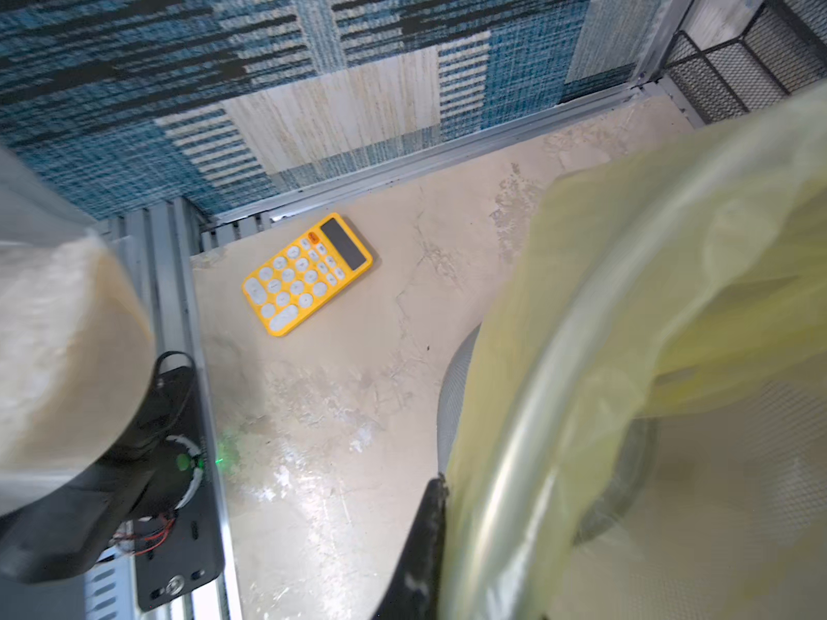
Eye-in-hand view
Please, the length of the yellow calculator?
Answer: 141 millimeters
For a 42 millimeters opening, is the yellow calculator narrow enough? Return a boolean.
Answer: false
